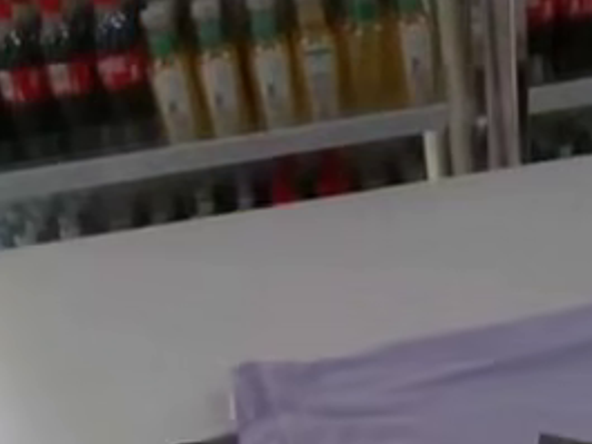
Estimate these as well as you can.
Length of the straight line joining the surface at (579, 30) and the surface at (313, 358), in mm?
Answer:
913 millimetres
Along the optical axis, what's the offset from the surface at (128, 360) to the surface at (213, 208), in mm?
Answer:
873 millimetres
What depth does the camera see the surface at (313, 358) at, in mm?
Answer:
392 millimetres
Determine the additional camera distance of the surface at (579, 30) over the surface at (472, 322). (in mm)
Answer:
711 millimetres
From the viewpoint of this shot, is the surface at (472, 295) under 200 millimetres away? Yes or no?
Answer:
no
